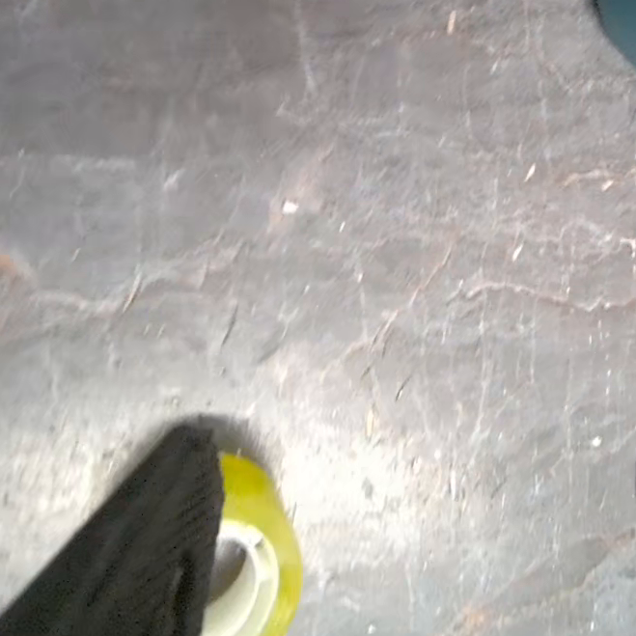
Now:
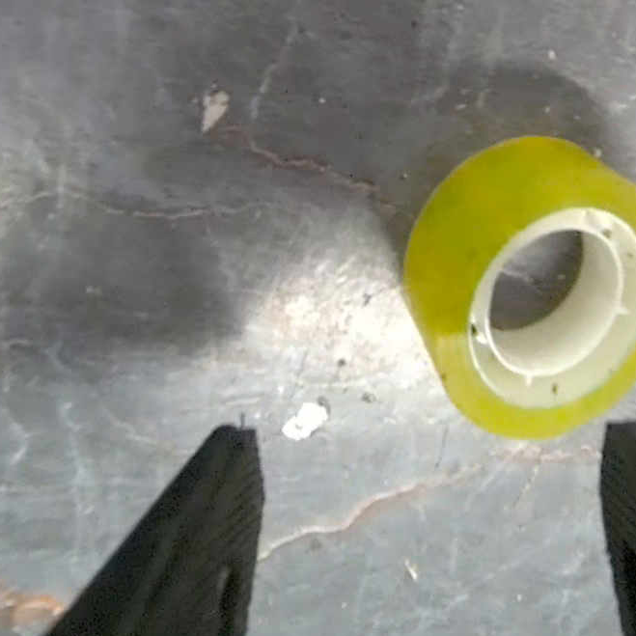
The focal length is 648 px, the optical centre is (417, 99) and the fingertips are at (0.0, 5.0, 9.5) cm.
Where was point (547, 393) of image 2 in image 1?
out of view
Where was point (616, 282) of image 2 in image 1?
[255, 564]
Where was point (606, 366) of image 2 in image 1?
[257, 628]
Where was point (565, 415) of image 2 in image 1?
out of view
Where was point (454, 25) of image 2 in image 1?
[86, 416]
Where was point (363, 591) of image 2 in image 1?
out of view
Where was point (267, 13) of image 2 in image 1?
out of view
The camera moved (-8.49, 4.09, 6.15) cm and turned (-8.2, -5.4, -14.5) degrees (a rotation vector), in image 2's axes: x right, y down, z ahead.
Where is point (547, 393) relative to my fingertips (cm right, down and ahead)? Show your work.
Same point in image 1: out of view, so can't triangulate
Estimated depth ≈ 11.8 cm
Right of the camera ≈ 2.4 cm
Down from the camera ≈ 5.0 cm
From the fingertips = (right, down, depth) − fingertips = (2.4, 5.0, 11.8) − (0.0, 5.0, 9.5) = (2.4, 0.0, 2.3) cm
Between the fingers? no
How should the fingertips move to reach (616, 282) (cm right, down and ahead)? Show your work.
Same point in image 1: (255, 564)
Lens distortion: small
Corrected for the turn = (255, 564) rotated by (8.2, 5.4, 14.5) degrees = (240, 387)
Parallax in x = 240 − 616 = -376 px
Pixels from centre = 240 − 417 = -177 px
Depth = (focal length × move right − pixels from centre × move ahead) / parallax = (648 × (-8.49) − (-177) × 6.15) / (-376) = (-5501.52 − (-1088.55)) / (-376) = -4412.97 / (-376) = 11.7 cm
Right of the camera ≈ 3.6 cm
Down from the camera ≈ 3.1 cm
From the fingertips = (right, down, depth) − fingertips = (3.6, 3.1, 11.7) − (0.0, 5.0, 9.5) = (3.6, -1.9, 2.2) cm
Between the fingers? no
